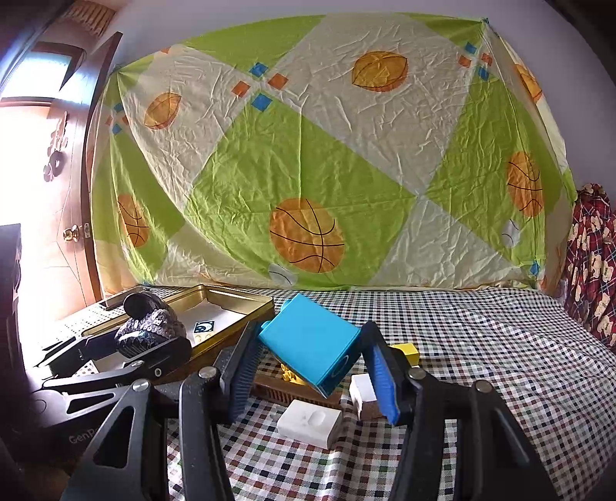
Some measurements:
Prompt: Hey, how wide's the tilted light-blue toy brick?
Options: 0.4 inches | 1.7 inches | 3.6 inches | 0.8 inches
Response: 1.7 inches

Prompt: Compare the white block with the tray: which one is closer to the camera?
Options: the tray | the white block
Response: the white block

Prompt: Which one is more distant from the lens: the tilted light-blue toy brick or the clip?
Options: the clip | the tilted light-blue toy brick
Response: the clip

